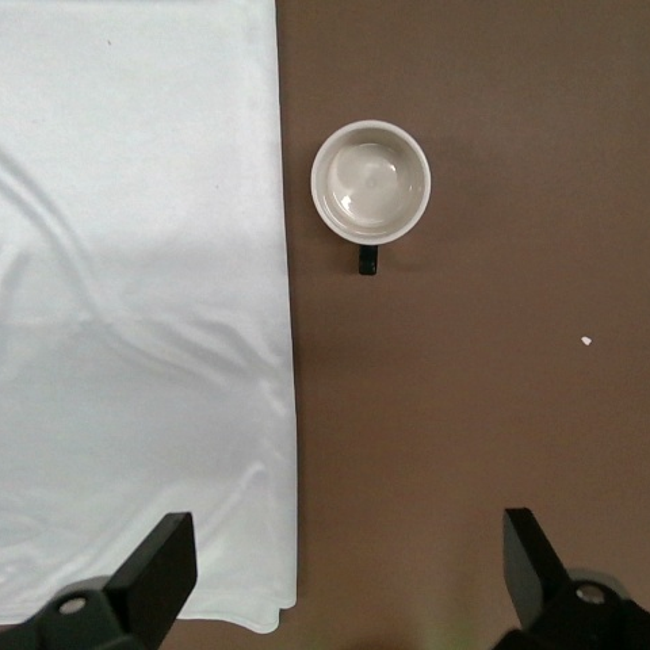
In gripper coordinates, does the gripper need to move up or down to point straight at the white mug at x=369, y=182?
up
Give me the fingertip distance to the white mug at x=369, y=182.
383 millimetres
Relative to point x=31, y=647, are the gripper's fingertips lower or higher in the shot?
higher
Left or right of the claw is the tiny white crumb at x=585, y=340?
right
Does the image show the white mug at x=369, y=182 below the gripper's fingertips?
no
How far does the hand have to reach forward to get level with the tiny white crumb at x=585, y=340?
373 millimetres
